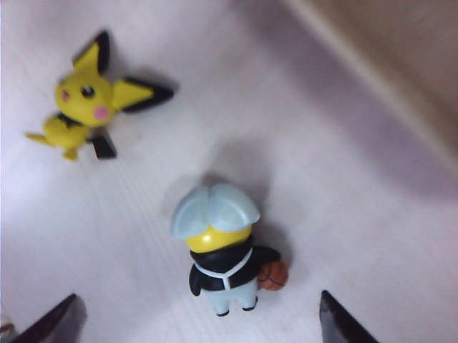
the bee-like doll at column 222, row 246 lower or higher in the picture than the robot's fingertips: Higher.
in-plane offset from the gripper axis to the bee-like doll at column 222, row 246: Right 0.1 inches, down 0.8 inches.
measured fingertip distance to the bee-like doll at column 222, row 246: 1.9 inches.
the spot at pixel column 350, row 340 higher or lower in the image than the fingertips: Lower.
